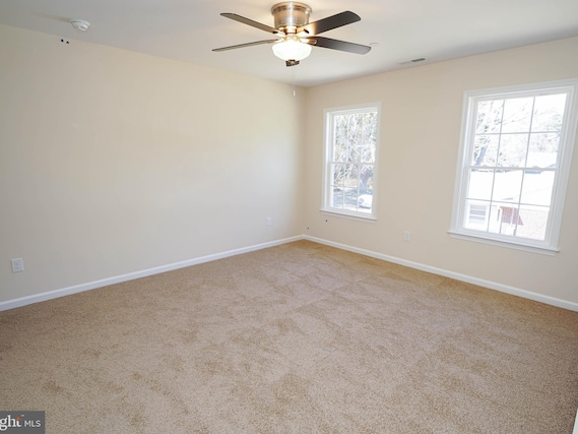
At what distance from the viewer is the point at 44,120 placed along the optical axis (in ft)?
9.91

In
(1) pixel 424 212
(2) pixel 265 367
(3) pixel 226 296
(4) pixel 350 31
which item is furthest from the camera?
(1) pixel 424 212

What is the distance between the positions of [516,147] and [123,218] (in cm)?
427

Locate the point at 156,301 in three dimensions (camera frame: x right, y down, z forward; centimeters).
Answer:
(-130, 83, 317)

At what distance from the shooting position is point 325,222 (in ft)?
17.0

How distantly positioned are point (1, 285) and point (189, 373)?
86.2 inches

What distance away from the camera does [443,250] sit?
378 centimetres

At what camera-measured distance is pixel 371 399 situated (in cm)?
188

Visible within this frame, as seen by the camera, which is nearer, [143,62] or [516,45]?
[516,45]

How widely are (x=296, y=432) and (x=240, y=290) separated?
189 centimetres

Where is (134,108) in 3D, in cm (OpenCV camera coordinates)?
(-168, -119, 352)

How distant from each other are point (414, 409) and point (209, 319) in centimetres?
176

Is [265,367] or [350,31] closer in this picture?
[265,367]

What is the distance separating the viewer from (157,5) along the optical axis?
2288 millimetres

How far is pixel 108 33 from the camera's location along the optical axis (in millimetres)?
2876

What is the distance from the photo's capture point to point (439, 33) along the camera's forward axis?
2.66 metres

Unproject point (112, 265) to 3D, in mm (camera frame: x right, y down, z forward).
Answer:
(-1967, 544, 3598)

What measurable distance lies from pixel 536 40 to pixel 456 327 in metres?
2.68

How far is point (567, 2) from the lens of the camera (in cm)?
208

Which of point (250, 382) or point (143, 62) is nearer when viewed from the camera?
point (250, 382)

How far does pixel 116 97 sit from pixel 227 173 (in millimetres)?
1540

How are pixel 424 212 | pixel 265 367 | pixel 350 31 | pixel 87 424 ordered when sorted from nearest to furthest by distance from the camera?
pixel 87 424
pixel 265 367
pixel 350 31
pixel 424 212

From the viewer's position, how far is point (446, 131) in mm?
3587
